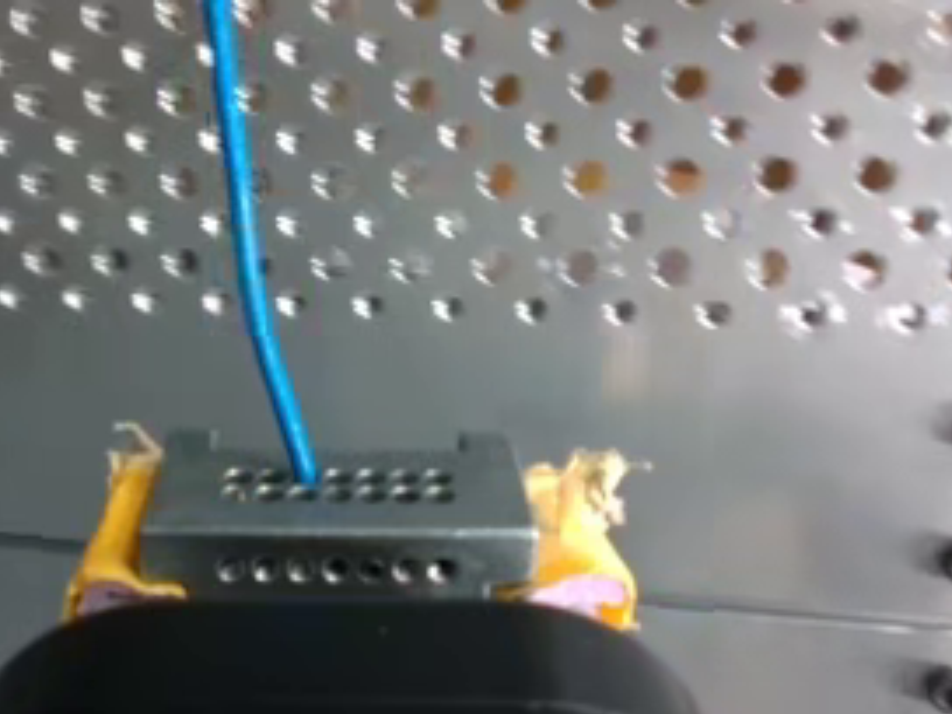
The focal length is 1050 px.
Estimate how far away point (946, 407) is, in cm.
24.9
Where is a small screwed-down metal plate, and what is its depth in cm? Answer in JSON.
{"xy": [411, 526], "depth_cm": 11.0}
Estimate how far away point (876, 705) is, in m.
0.268
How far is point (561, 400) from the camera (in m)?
0.274
